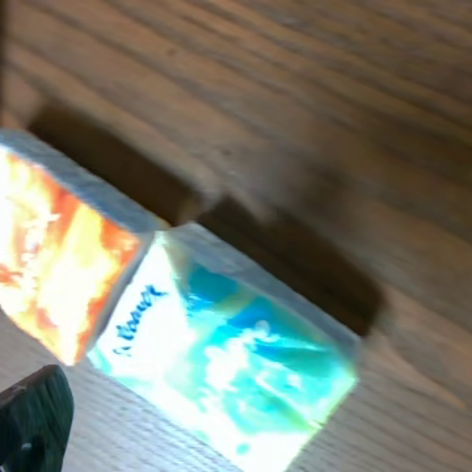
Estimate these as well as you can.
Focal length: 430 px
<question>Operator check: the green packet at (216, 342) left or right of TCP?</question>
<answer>left</answer>
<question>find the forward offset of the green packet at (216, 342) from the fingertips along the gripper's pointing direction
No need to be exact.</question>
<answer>3 cm</answer>
